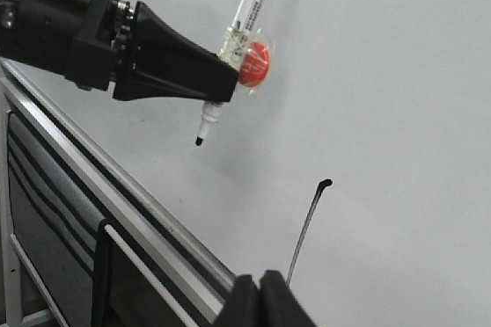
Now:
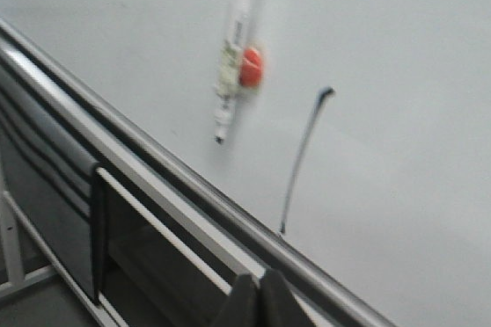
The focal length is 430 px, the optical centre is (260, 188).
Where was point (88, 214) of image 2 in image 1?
[92, 269]
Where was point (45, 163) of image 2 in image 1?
[53, 213]
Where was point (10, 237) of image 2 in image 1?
[13, 279]
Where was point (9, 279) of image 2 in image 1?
[7, 321]
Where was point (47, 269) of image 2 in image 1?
[45, 313]
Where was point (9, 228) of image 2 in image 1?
[12, 270]
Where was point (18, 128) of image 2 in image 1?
[29, 177]
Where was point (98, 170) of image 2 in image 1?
[106, 227]
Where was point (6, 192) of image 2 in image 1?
[13, 236]
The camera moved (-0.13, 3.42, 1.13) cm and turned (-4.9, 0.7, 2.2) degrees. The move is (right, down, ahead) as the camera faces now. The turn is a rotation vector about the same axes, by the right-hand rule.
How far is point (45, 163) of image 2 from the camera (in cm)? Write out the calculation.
In image 1: (53, 213)
Lens distortion: small
With the camera's turn undone = (53, 213) rotated by (4.9, -0.7, -2.2) degrees = (47, 184)
Disparity in y = 184 - 163 = 21 px
Pixels from centre = 184 - 188 = -4 px
Depth = (focal length * move down - pixels from centre * move ahead) / disparity = (430 * 3.42 - (-4) * 1.13) / 21 = (1470.6 - (-4.52)) / 21 = 1475.12 / 21 = 70.2 cm
